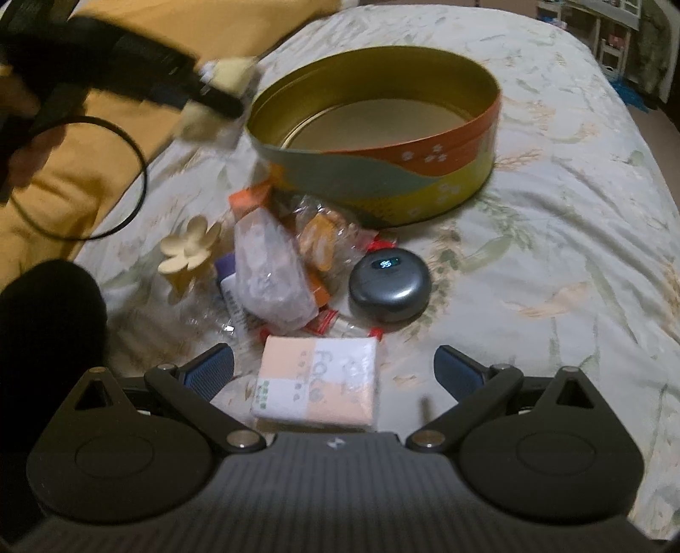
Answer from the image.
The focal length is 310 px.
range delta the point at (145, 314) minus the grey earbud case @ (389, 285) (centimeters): 6
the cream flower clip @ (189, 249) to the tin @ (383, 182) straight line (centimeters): 18
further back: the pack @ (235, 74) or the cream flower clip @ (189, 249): cream flower clip
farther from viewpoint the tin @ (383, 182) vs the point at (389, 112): point at (389, 112)
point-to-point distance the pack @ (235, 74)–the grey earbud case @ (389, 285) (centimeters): 18
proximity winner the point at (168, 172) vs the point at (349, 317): point at (349, 317)
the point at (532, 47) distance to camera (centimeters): 44
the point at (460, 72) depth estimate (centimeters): 31
